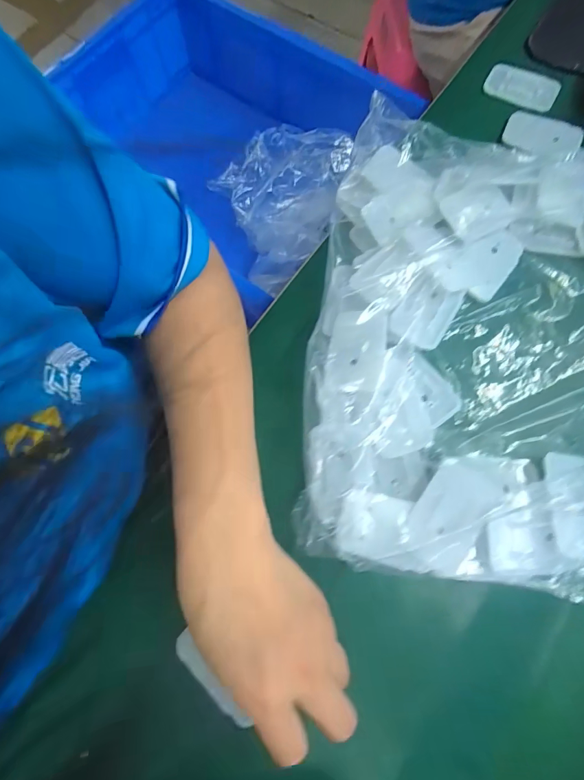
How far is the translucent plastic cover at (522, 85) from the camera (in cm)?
39.7
